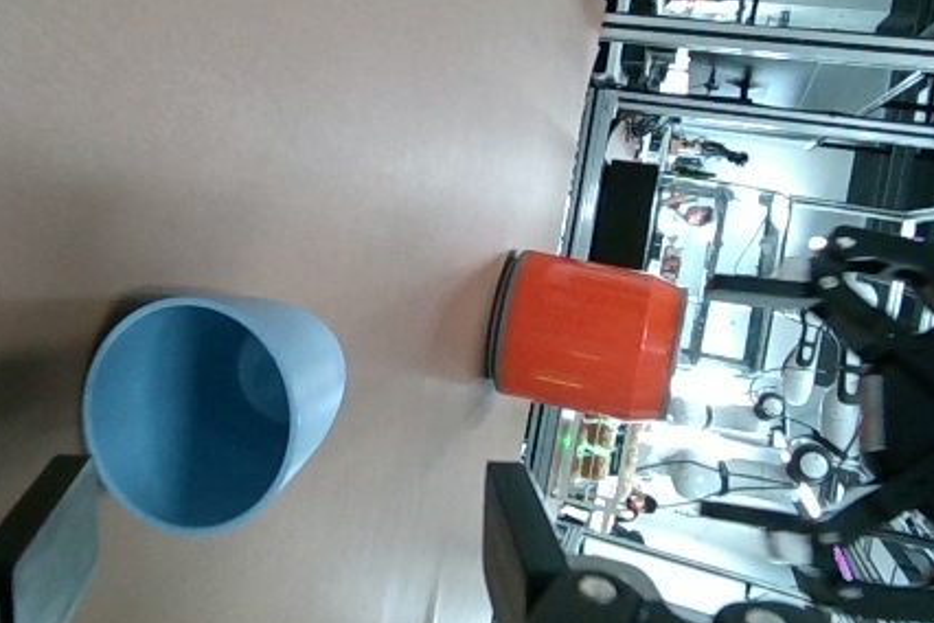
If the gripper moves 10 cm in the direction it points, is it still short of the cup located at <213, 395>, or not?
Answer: yes
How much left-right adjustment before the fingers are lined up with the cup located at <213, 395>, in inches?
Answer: left 2 in
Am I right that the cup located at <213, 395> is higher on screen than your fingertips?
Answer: yes
